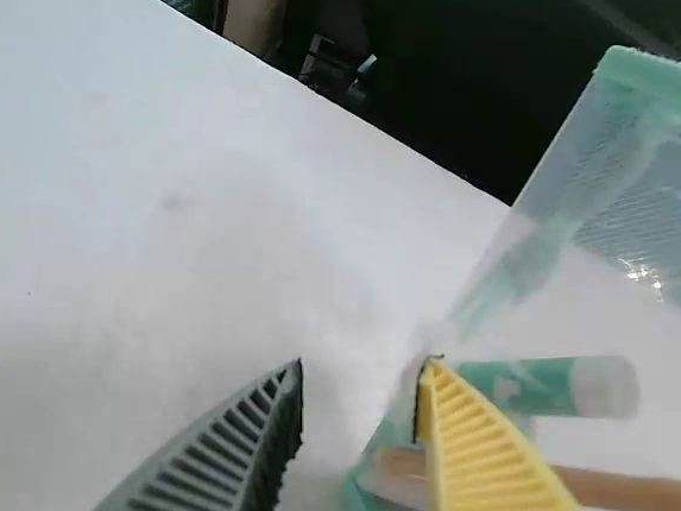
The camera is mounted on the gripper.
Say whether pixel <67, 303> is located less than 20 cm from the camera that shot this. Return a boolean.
False

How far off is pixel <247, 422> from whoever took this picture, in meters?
About 0.100 m.

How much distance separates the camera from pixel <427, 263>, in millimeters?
About 395 mm from the camera.

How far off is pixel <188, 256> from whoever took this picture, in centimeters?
It's about 31.2 cm away.

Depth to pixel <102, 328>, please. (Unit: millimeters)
The camera is 262 mm from pixel <102, 328>.

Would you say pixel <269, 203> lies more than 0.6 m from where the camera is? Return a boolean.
False

